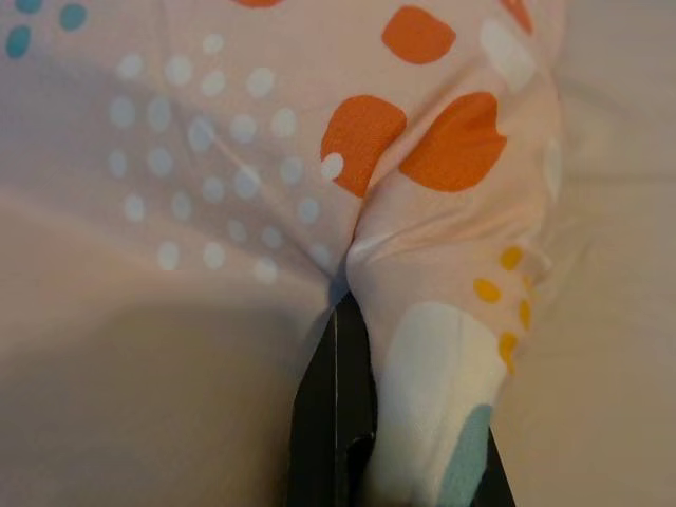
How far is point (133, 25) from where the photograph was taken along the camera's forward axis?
0.303 feet

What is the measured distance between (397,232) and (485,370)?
0.030 metres

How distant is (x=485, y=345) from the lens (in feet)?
0.232

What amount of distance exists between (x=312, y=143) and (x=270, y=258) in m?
0.028

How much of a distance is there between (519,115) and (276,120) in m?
0.058

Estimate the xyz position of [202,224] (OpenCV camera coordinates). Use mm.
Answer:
(-31, -6, 97)

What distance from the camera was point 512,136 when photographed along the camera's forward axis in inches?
3.90

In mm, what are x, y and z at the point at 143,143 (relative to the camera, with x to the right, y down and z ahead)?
(-43, -23, 93)

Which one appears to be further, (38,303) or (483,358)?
(38,303)

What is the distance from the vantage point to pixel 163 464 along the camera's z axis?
0.078 metres

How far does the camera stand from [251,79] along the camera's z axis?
3.53 inches

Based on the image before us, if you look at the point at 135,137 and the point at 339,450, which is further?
the point at 135,137

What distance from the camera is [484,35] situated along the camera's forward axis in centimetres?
10.2

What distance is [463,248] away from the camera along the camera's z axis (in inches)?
3.35

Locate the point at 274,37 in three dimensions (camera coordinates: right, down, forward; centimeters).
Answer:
(-1.4, -4.5, 9.1)

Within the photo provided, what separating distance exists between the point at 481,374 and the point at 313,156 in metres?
0.052

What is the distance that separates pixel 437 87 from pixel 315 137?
31 mm

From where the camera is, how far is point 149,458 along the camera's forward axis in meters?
0.078

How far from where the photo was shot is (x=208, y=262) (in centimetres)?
9.9
